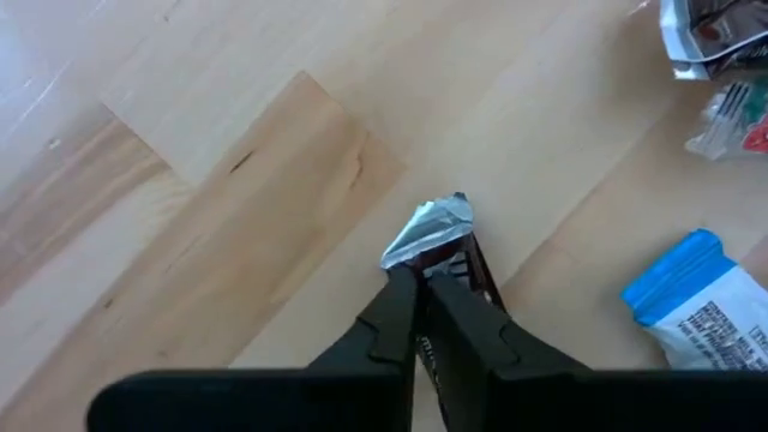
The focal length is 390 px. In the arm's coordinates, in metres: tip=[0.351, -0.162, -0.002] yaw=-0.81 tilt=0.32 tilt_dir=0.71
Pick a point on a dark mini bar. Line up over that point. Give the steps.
Dark mini bar: at (447, 240)
Spot straight below the gripper: (421, 283)
Offset right in the image: about 0.006 m
Offset up in the image: about 0.014 m
Image right, in the arm's axes = (cos(yaw), sin(yaw)) = (cos(-0.81), sin(-0.81)) = (0.689, -0.724)
Image up, in the arm's axes = (-sin(yaw), cos(yaw)) = (0.724, 0.689)
Move = offset right * image right + offset up * image up = 0.006 * (0.689, -0.724) + 0.014 * (0.724, 0.689) = (0.014, 0.005) m
Goal = tip + move = (0.351, -0.162) + (0.014, 0.005) = (0.365, -0.157) m
Distance to move = sqrt(0.014^2 + 0.005^2) = 0.015 m
Lined up before the move (within 0.02 m)? 0.015 < 0.02, so yes
